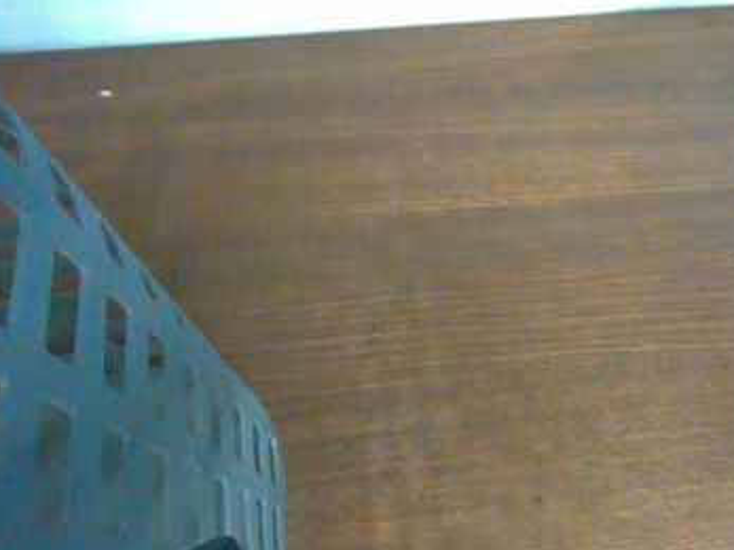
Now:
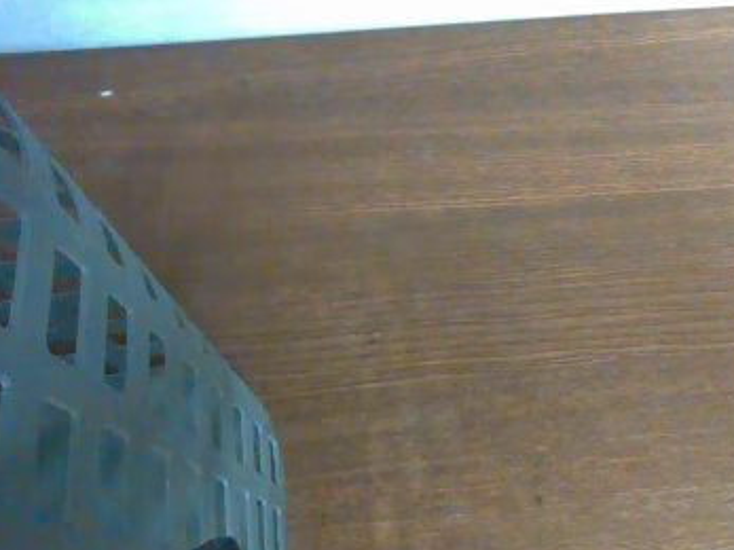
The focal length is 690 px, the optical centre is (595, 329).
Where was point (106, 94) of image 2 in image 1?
[105, 94]
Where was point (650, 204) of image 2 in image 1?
[650, 203]
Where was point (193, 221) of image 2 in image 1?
[192, 220]
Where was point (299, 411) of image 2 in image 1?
[298, 410]
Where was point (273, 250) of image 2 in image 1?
[273, 250]
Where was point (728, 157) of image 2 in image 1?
[728, 157]
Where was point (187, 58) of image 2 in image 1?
[186, 57]
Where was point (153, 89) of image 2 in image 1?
[152, 89]
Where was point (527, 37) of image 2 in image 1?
[527, 36]
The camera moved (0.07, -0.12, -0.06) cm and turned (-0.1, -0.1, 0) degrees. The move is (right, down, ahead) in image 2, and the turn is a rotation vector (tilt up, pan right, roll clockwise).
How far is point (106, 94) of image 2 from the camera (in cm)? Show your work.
Same point in image 1: (105, 94)
Lens distortion: too large to triangulate
Depth by eye ≈ 44.1 cm
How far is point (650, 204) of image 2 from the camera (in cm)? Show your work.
Same point in image 1: (650, 203)
Lens distortion: small
Without the rotation = (650, 203) rotated by (0.1, 0.1, 0) degrees = (651, 202)
Parallax in y = 202 - 204 = -2 px, too small to triangulate
Depth by eye ≈ 42.4 cm
